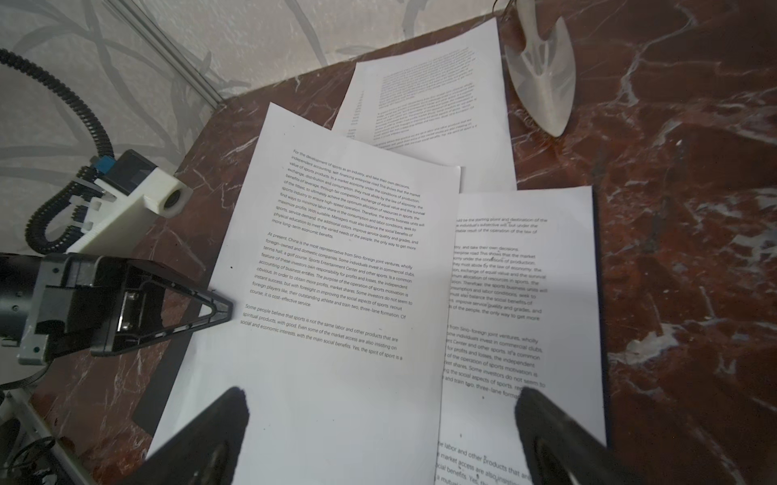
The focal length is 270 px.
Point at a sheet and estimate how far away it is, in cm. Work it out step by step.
Location: (333, 270)
Endpoints: (211, 279), (443, 359)
Size in pixels = √((443 − 211)² + (359 − 279)²) = 245 px
Physical size ≈ 21.4 cm
Distance = focal length × physical size ÷ size in pixels = 270 × 21.4 ÷ 245 = 23.6 cm
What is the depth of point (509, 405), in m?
0.196
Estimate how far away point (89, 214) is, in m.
0.215
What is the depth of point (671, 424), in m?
0.164
